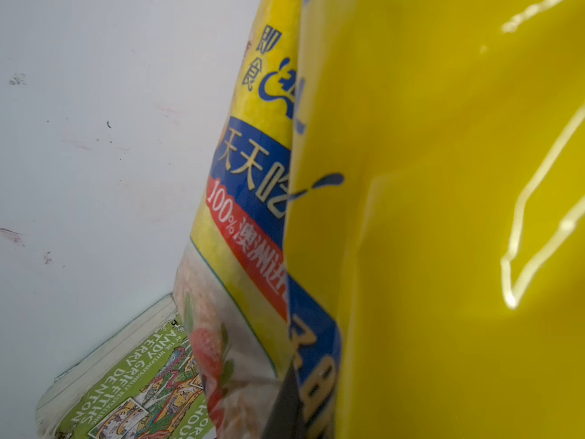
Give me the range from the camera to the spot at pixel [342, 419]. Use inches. 3 in
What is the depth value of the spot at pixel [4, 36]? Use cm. 18 cm
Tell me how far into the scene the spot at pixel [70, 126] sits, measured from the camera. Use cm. 22 cm
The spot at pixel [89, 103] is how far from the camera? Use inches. 9 in
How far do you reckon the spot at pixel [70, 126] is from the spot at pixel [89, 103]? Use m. 0.02 m
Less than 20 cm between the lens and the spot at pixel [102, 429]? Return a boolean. false
